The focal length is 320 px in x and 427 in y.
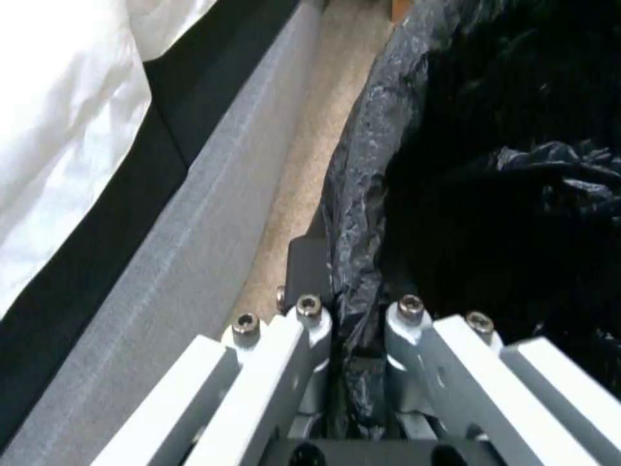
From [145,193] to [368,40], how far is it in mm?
689

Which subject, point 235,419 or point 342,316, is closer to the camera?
point 235,419

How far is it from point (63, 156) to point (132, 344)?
0.18 meters

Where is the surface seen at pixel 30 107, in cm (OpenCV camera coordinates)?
(-16.6, -5.6, 18.8)

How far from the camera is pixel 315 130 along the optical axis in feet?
2.30

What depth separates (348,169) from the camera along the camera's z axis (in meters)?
0.11

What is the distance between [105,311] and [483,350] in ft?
1.23

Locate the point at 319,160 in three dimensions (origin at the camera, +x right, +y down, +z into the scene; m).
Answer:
(0.023, -0.111, 0.654)

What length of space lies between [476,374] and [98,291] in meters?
0.37

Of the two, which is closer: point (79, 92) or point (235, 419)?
point (235, 419)

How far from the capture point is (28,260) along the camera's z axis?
225 mm

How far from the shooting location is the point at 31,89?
0.18 m

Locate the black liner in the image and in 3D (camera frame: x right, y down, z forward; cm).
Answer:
(362,193), at (1.7, -0.9, 10.2)

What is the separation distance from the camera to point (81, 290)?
1.027 feet

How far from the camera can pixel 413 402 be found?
9.0cm

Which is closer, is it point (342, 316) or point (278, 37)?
point (342, 316)

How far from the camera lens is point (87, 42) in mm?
205

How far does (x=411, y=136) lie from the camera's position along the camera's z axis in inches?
4.39
